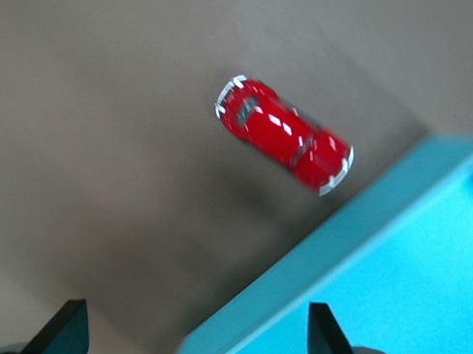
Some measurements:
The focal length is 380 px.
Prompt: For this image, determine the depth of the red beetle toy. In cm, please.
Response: 29.3 centimetres.

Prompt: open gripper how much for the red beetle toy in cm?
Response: 4.4 centimetres.

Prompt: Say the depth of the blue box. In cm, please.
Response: 32.8 centimetres.

